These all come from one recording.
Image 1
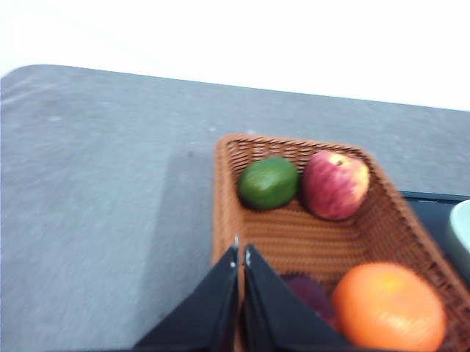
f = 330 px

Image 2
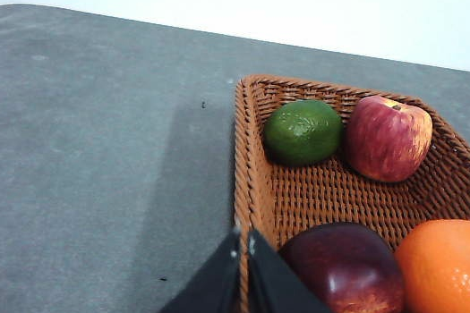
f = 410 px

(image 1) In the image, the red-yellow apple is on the right.
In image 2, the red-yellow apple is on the right.
